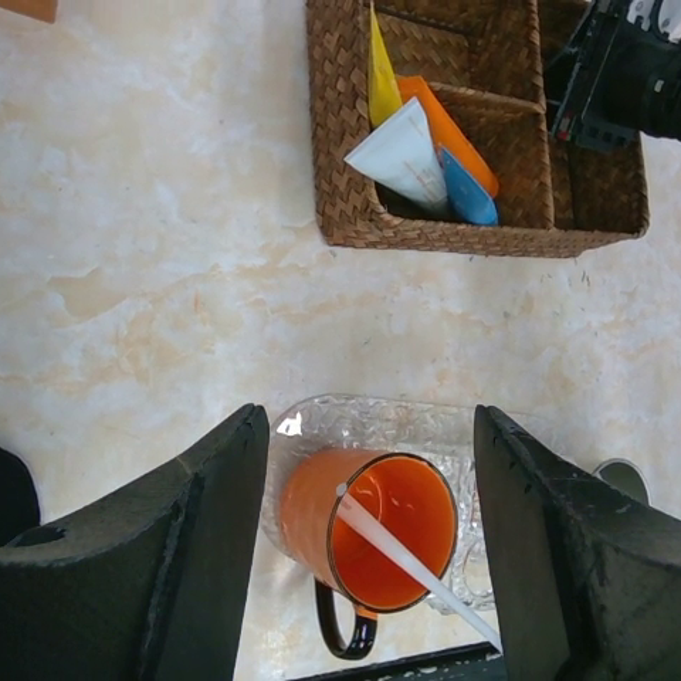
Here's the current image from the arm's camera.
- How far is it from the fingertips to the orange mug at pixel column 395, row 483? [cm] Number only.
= 26.9
